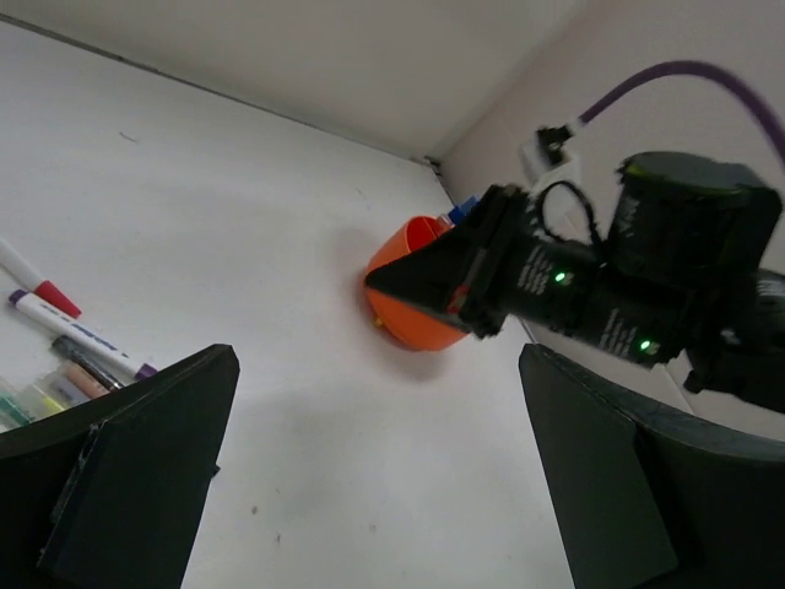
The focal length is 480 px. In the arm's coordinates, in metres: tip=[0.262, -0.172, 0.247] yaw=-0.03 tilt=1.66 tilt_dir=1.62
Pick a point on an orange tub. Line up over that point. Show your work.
Orange tub: pixel (421, 331)
Where the gripper would land: (130, 556)
Offset right in the image ≈ 0.205 m
Offset up in the image ≈ 0.267 m
Image right, in the arm's axes = (cos(yaw), sin(yaw)) = (cos(-0.03), sin(-0.03)) = (1.000, -0.030)
Image up, in the arm's axes = (-sin(yaw), cos(yaw)) = (0.030, 1.000)
Move = offset right · image right + offset up · image up = 0.205 · (1.000, -0.030) + 0.267 · (0.030, 1.000) = (0.213, 0.261) m
Goal = tip + move = (0.262, -0.172) + (0.213, 0.261) = (0.475, 0.089) m
Length of the move = √(0.213² + 0.261²) = 0.337 m
Lined up before the move (within 0.02 m)? 0.337 ≥ 0.02, so no
